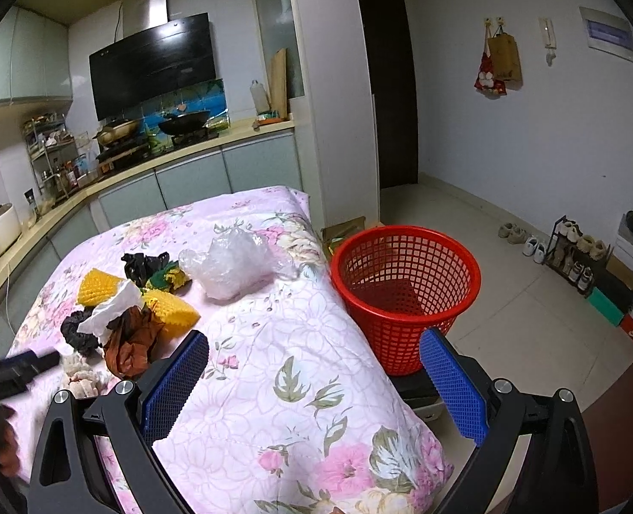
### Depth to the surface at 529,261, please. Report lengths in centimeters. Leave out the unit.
124.6

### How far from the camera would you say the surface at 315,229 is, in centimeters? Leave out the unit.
144.4

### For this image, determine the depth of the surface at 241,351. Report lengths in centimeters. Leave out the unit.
23.2

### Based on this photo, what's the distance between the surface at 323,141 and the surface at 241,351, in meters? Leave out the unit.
1.049

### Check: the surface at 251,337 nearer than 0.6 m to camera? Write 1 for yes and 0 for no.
1

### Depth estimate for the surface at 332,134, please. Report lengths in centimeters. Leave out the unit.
107.9

